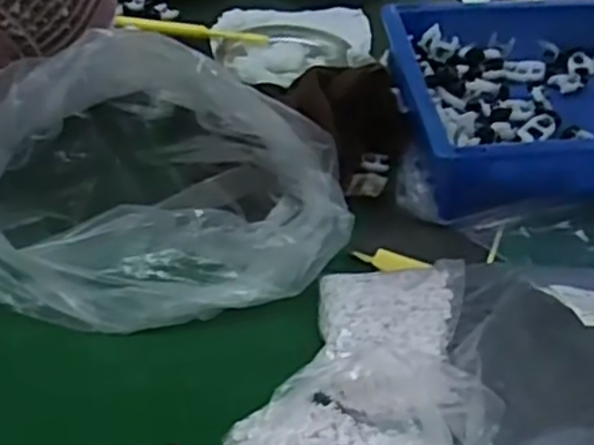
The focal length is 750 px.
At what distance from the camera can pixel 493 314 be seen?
42.7 centimetres

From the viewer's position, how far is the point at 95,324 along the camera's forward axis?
0.472m

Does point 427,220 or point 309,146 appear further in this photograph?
point 427,220

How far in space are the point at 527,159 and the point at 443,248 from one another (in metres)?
0.086

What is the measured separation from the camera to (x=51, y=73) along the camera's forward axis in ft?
1.597

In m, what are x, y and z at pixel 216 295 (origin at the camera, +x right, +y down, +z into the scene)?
(-0.051, 0.046, 0.469)

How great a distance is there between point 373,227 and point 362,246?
1.9 cm

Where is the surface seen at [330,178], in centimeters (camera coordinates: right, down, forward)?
(2.1, -2.8, 49.0)

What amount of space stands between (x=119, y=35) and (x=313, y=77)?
0.172 meters

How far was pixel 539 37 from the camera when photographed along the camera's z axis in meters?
0.704

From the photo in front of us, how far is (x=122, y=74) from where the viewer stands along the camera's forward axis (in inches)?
19.87

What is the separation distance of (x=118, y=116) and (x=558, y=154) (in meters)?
0.339

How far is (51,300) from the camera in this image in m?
0.472

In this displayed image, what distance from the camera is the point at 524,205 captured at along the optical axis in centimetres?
56.9

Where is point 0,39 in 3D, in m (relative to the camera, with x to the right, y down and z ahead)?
(-0.201, -0.123, 0.514)

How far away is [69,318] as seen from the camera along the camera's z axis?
0.474 m

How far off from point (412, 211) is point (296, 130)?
12.2 centimetres

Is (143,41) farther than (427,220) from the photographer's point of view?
No

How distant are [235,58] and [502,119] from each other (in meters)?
0.254

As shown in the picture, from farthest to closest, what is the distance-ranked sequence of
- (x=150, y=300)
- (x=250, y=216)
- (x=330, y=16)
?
(x=330, y=16), (x=250, y=216), (x=150, y=300)

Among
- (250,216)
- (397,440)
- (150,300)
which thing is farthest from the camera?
(250,216)

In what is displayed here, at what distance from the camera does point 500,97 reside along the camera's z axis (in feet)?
2.138

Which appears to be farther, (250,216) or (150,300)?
(250,216)
